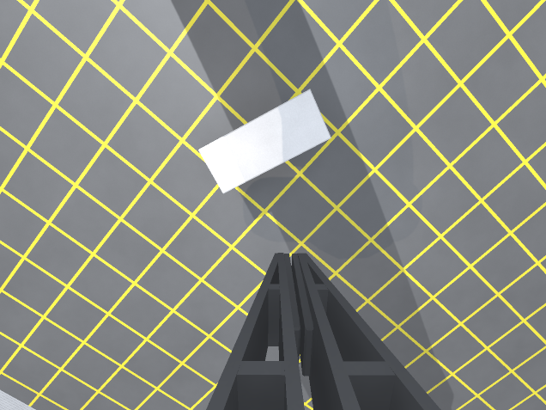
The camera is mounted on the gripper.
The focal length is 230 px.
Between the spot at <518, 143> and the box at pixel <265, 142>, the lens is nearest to the box at pixel <265, 142>.
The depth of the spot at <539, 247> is 23.6 centimetres.
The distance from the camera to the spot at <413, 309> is 25.3 centimetres.
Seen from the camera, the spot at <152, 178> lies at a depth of 21.6 centimetres.
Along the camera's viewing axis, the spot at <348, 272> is 24.1 centimetres out.
